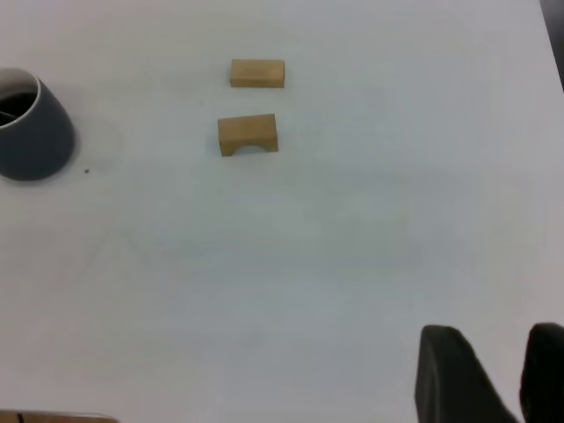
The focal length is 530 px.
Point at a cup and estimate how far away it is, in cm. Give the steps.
Pixel: (35, 132)
Opposite edges: (37, 77), (37, 180)
Span in the image = 180 - 77 = 103 px
True span ≈ 10.8 cm
Depth = focal length · true span / span in the image = 530 · 10.8 / 103 = 55.6 cm
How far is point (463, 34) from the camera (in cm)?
65.8
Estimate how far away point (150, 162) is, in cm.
57.2
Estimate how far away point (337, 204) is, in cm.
54.8
